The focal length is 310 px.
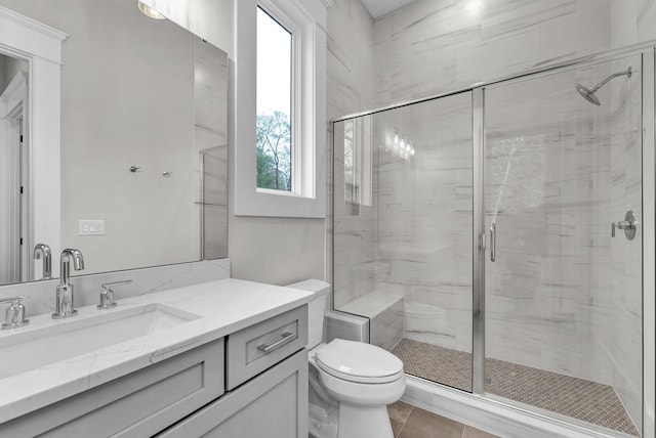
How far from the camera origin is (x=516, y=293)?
2.07m

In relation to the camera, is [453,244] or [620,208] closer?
[620,208]

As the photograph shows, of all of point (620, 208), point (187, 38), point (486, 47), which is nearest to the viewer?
point (187, 38)

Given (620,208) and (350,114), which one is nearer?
(620,208)

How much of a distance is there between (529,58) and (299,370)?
8.56 feet

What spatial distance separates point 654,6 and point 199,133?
2.24 m

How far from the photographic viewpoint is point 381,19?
284 cm

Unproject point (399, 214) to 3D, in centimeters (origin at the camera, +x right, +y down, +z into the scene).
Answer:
(56, -4, 239)

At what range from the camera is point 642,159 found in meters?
1.48

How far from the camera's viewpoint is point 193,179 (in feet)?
4.30

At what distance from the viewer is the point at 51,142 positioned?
0.91 metres

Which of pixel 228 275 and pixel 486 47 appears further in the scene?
pixel 486 47

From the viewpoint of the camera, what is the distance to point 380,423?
135cm

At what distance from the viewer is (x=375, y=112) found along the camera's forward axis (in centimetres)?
225

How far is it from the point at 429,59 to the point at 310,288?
2.18 metres

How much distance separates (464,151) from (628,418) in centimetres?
167

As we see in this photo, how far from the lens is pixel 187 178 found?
4.22 feet

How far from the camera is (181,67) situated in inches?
50.4

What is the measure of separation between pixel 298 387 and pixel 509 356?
65.1 inches

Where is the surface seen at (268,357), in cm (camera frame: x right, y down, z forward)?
(-18, 42, 93)

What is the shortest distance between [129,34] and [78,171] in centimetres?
54

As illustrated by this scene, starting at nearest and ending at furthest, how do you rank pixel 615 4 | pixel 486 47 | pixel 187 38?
pixel 187 38, pixel 615 4, pixel 486 47

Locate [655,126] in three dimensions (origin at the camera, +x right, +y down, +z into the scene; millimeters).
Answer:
(1490, -422, 1395)
